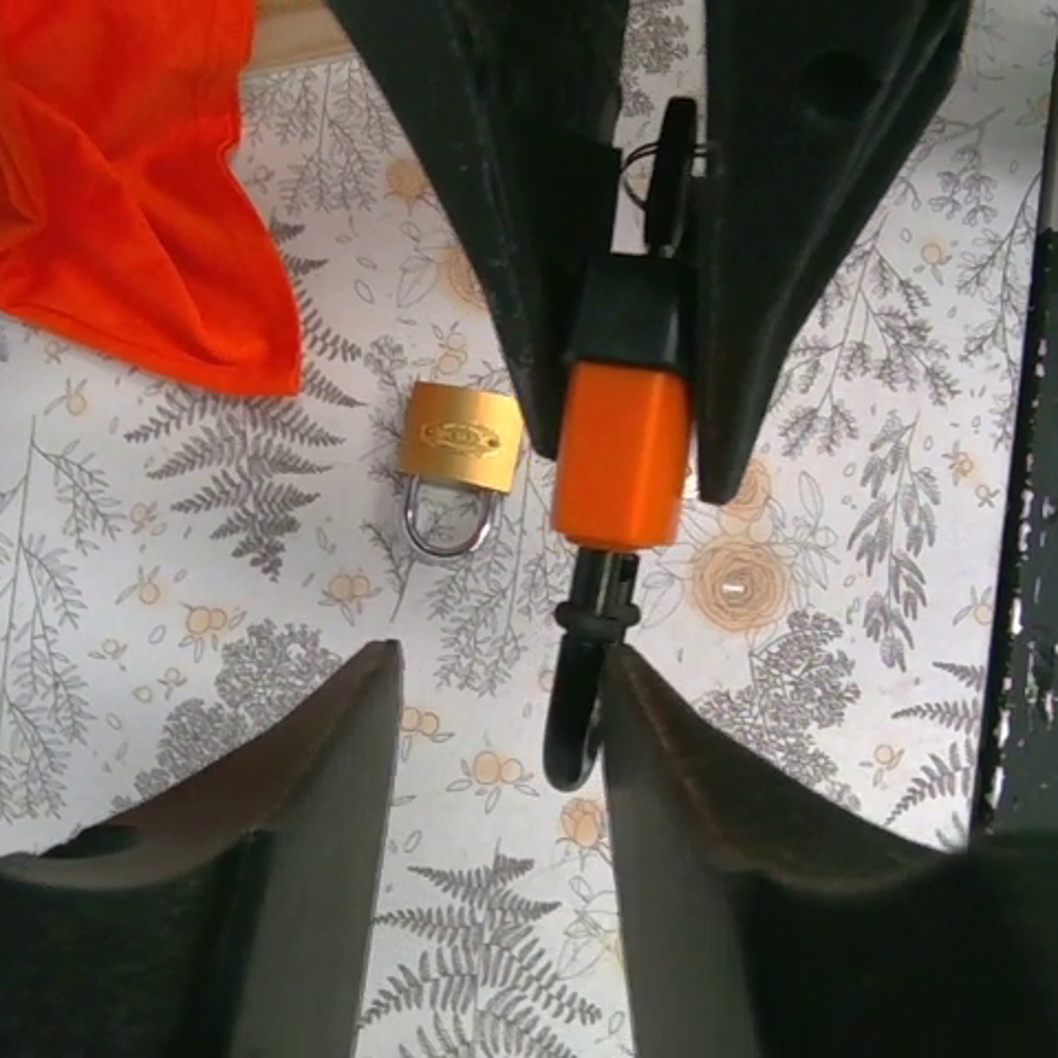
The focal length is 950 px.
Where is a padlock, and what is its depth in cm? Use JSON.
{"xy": [459, 441], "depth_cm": 38.6}
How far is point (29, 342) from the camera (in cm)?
40.7
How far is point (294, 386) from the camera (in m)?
0.387
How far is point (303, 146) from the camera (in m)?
0.422
